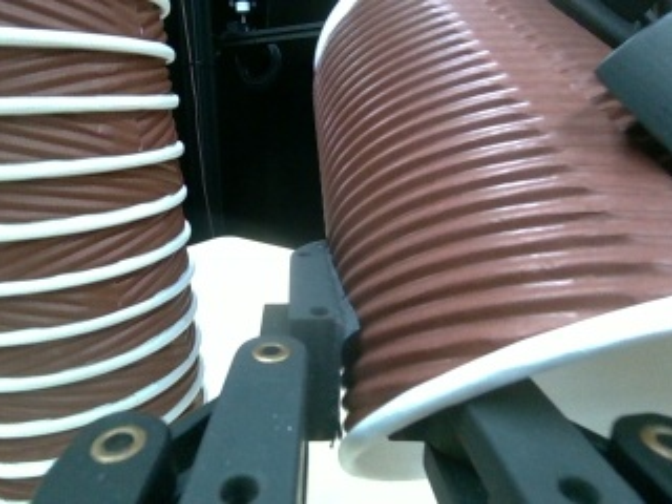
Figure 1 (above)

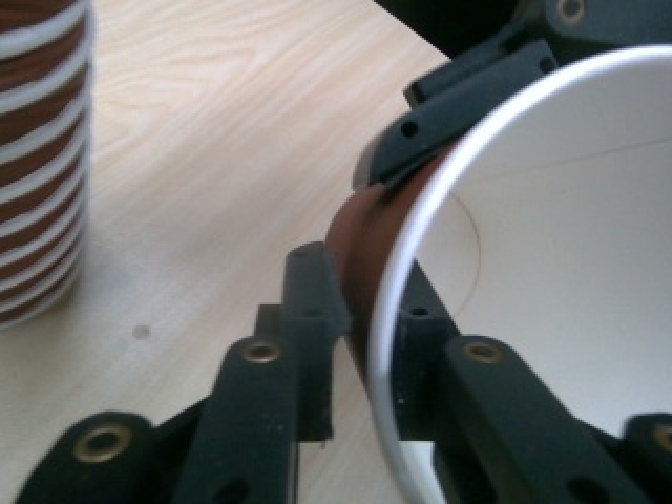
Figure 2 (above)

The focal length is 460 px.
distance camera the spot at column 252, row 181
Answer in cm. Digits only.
25.1

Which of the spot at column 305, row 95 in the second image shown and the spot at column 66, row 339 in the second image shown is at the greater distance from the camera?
spot at column 305, row 95 in the second image shown

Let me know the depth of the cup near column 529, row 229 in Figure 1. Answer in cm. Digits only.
7.0

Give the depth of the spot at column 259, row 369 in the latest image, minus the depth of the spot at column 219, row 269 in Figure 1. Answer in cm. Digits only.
-49.1

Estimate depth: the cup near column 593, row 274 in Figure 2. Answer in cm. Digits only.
17.1

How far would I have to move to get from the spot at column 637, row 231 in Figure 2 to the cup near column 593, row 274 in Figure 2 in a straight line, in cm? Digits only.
2.2

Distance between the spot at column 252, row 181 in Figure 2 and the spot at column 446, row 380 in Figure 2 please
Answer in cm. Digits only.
19.9

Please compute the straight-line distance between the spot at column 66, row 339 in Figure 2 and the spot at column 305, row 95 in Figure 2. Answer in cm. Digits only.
22.1

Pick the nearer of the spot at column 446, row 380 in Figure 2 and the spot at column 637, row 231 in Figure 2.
spot at column 446, row 380 in Figure 2

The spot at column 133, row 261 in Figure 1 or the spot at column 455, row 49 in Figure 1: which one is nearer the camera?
spot at column 455, row 49 in Figure 1

